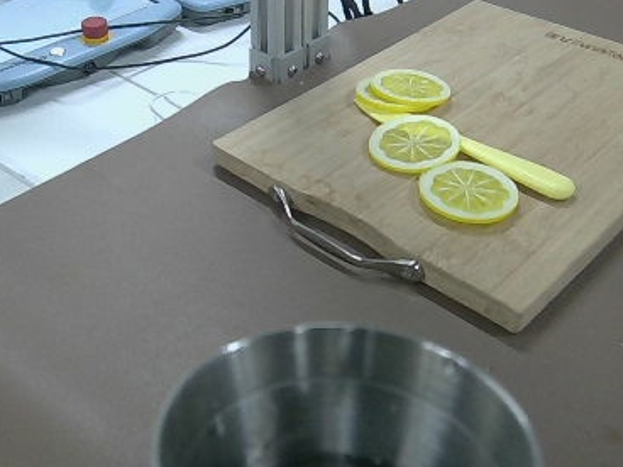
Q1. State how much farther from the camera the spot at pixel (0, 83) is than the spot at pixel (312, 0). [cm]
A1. 17.5 centimetres

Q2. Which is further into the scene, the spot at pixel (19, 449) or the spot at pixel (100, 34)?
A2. the spot at pixel (100, 34)

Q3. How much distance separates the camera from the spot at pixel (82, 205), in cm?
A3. 50.4 centimetres

